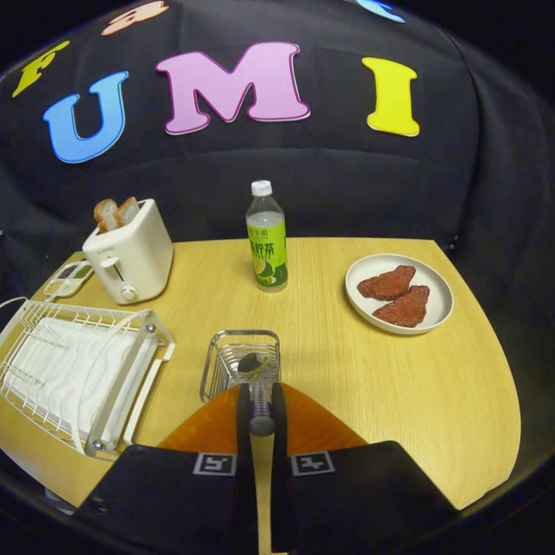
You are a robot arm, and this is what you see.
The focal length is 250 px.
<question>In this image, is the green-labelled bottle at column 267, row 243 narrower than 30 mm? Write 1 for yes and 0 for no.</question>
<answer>0</answer>
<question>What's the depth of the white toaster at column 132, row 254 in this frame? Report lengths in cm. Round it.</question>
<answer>39</answer>
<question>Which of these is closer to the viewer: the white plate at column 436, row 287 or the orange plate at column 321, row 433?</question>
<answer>orange plate</answer>
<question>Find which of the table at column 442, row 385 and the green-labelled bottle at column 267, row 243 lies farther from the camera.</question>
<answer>green-labelled bottle</answer>
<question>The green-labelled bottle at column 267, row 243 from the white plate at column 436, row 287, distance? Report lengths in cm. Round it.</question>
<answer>32</answer>
